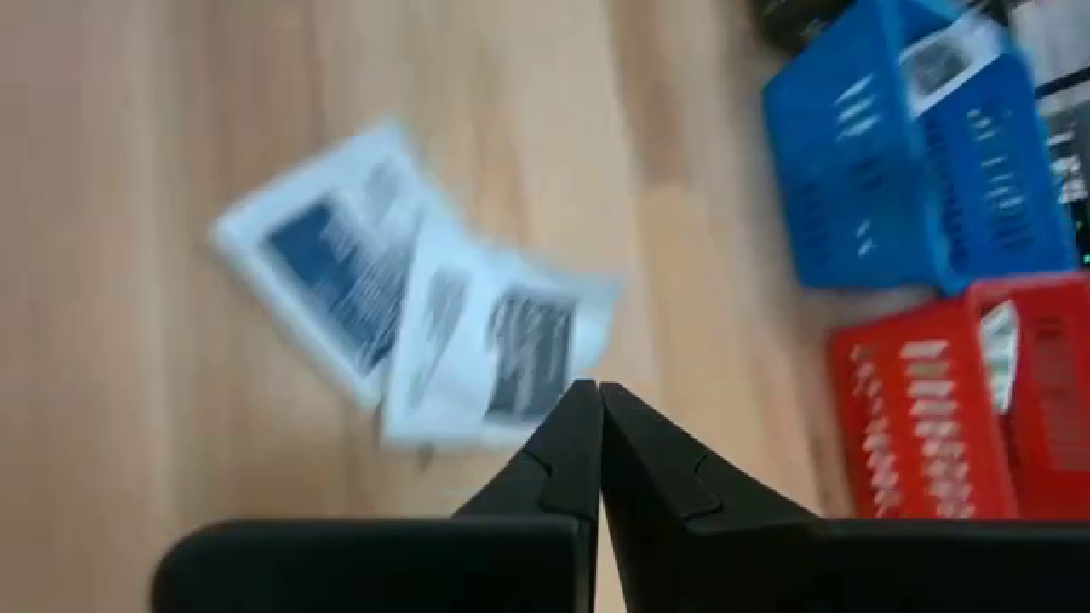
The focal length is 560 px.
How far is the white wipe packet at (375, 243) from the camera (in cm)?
13.8
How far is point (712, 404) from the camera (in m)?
0.191
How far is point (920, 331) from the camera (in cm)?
19.6
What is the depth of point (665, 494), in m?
0.064
